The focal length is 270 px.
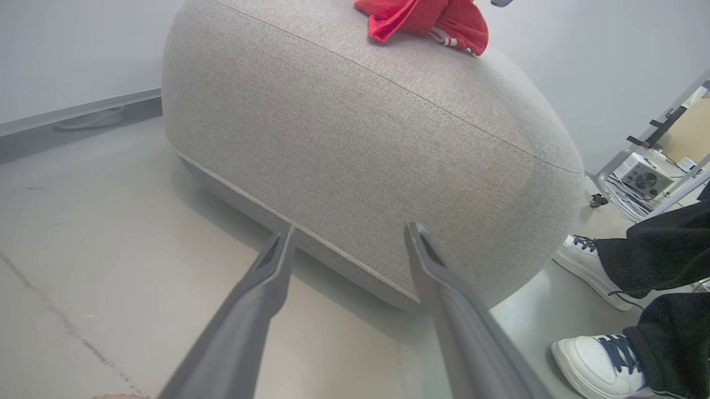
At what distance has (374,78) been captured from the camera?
0.887 ft

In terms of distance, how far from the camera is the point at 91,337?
0.297 m

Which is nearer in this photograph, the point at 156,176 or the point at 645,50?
the point at 156,176

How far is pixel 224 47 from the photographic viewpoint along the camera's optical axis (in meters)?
0.297

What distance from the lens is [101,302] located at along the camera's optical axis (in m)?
0.327

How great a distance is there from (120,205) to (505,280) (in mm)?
580

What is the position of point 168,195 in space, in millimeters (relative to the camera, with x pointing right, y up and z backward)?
(-342, 27, -483)

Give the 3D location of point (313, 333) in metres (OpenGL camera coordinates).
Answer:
(-0.063, -0.178, -0.390)

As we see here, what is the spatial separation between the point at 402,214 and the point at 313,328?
228 mm

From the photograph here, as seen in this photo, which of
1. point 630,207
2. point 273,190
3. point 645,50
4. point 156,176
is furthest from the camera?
point 630,207

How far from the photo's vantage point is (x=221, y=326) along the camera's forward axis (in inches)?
2.65

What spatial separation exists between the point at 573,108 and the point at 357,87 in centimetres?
135.3

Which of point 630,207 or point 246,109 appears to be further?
point 630,207

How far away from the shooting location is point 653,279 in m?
0.565

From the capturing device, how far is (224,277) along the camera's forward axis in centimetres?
40.7

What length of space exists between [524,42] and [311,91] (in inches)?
50.55

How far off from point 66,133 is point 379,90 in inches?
25.40

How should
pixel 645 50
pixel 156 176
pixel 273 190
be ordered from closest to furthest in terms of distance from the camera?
pixel 273 190
pixel 156 176
pixel 645 50

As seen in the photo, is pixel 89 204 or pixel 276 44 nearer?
pixel 276 44

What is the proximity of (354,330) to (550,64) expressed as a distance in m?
1.360

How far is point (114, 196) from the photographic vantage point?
1.455 ft

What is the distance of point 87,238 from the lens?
14.86 inches

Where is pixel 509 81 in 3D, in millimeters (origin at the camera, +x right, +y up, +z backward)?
(190, 162, -332)
